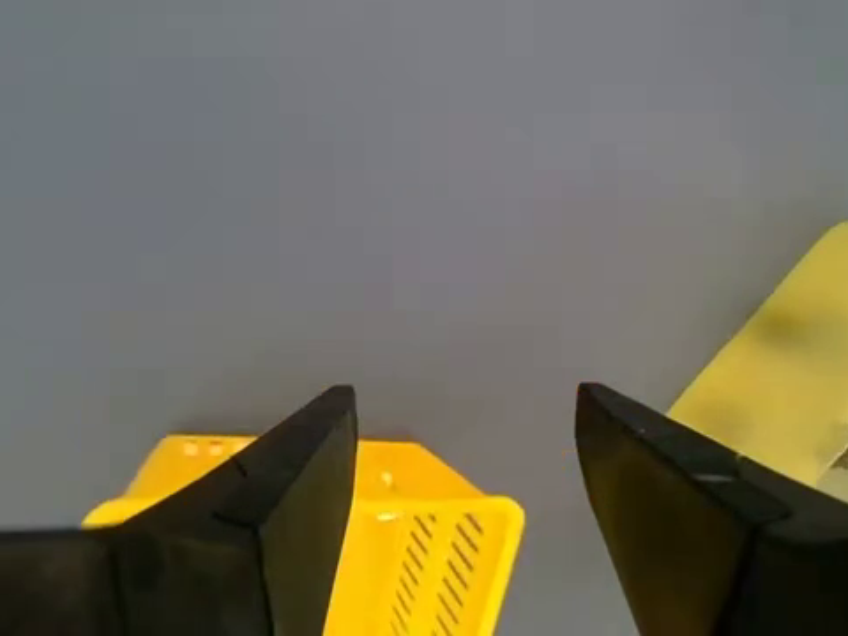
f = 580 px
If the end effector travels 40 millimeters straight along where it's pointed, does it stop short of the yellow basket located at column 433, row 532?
yes
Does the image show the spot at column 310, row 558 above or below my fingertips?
below
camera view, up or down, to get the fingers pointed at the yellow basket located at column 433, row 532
down
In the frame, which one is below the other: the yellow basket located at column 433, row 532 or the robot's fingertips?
the yellow basket located at column 433, row 532
